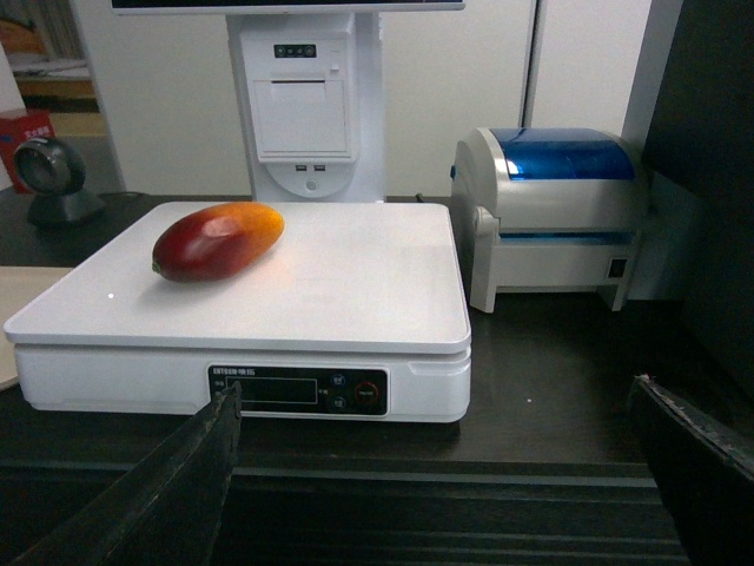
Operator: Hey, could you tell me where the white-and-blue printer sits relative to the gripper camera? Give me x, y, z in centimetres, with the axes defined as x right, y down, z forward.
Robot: (16.6, -7.9, 46.7)
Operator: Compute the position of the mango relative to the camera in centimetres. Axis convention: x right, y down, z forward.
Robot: (-13.3, -4.3, 37.9)
